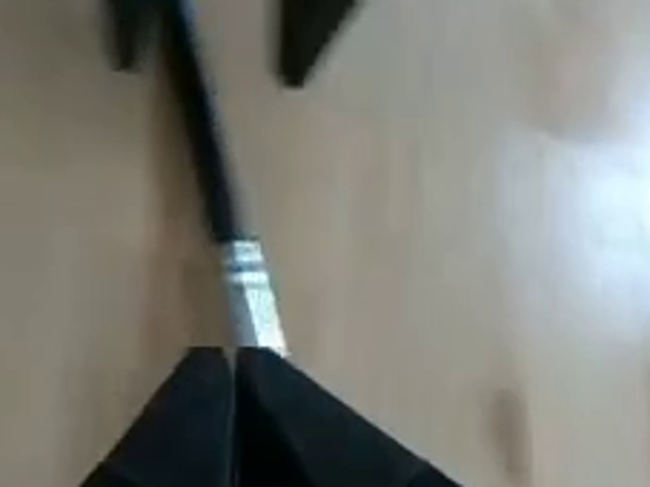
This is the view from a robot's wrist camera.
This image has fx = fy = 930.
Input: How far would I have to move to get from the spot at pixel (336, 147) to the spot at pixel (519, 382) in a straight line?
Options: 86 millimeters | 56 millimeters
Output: 56 millimeters
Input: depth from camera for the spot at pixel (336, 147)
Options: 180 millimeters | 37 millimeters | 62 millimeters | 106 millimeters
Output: 180 millimeters
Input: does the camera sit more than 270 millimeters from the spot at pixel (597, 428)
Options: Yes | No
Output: No
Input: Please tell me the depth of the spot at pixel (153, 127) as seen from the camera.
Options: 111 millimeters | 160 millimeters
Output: 160 millimeters
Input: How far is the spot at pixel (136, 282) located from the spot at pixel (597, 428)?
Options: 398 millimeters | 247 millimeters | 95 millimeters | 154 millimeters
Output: 95 millimeters
